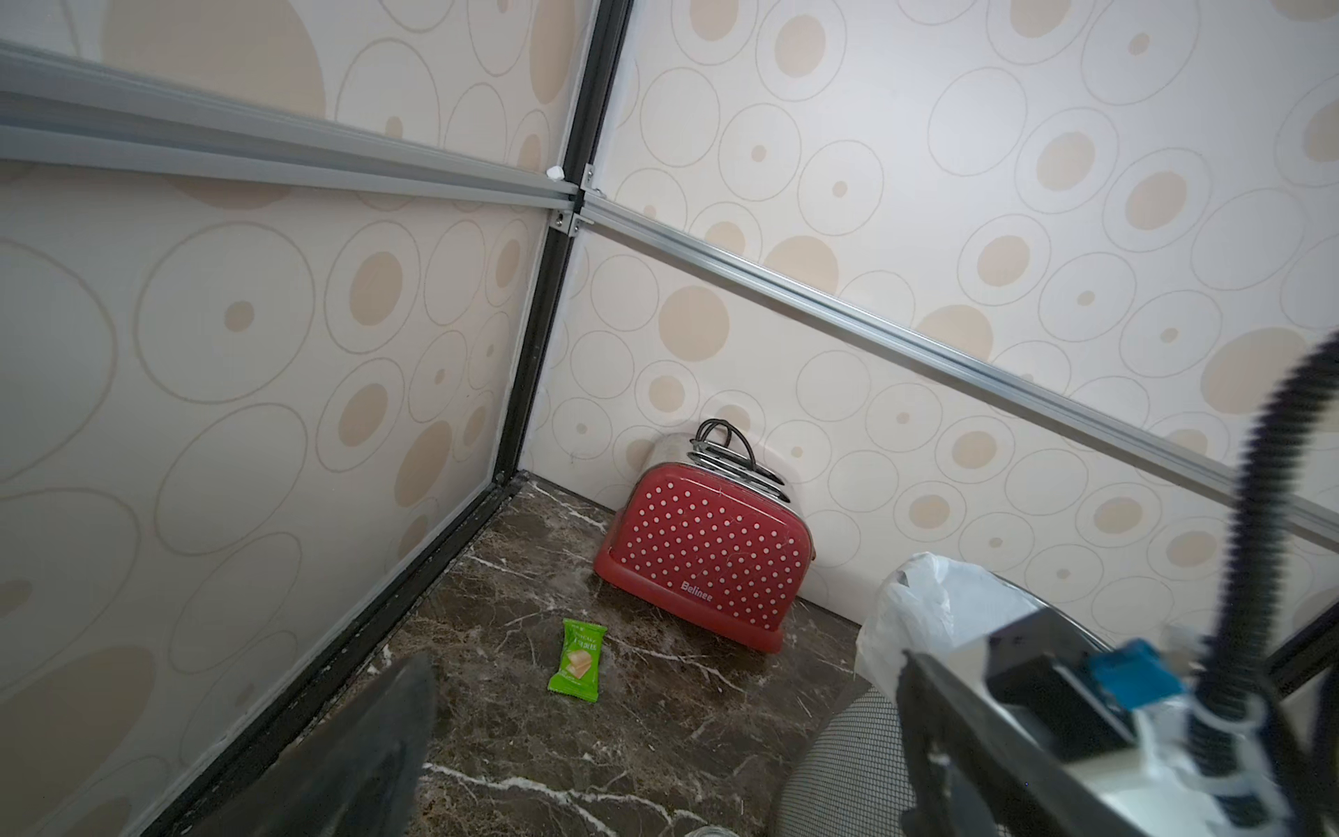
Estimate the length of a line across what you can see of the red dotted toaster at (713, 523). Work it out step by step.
Physical size ≈ 24.2 cm
Opposite edges: (635, 486), (807, 569)
Size in the image = √((807 - 635)² + (569 - 486)²) = 191 px
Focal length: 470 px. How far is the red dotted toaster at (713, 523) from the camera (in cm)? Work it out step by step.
Distance from the camera = focal length · physical size / size in the image = 470 · 24.2 / 191 = 59.5 cm
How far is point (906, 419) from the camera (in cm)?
69.1
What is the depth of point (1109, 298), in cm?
59.0
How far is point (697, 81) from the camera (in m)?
0.584
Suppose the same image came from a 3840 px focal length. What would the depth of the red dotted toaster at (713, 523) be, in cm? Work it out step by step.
Distance from the camera = focal length · physical size / size in the image = 3840 · 24.2 / 191 = 486.5 cm
